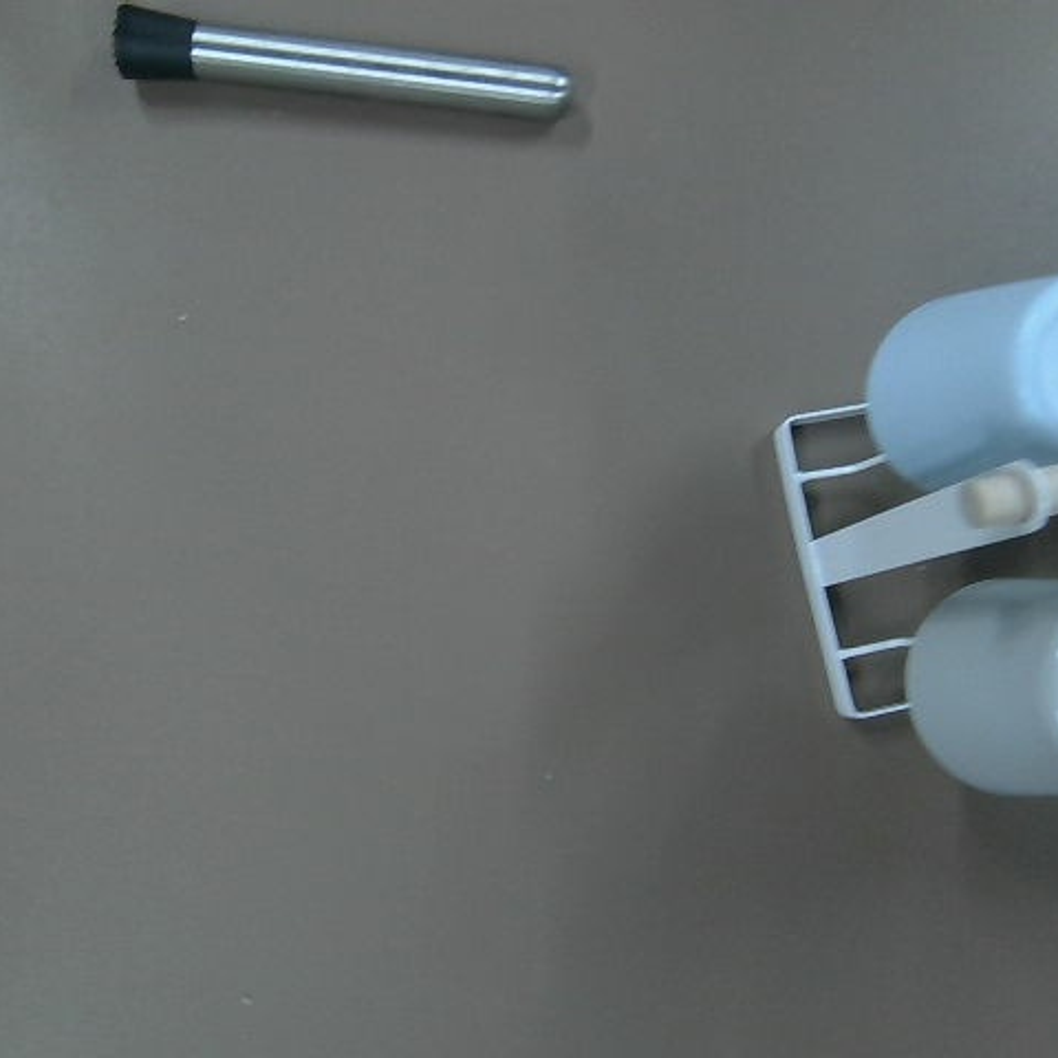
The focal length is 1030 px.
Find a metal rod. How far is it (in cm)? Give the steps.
Location: (342, 62)
Edge pixels: (113, 40), (569, 107)
Apparent span = sqrt((569 - 113)^2 + (107 - 40)^2) = 461 px
Physical span: about 20.5 cm
Depth = focal length * physical span / apparent span = 1030 * 20.5 / 461 = 45.8 cm
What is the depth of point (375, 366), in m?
0.46
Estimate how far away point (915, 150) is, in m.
0.49
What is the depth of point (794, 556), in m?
0.45
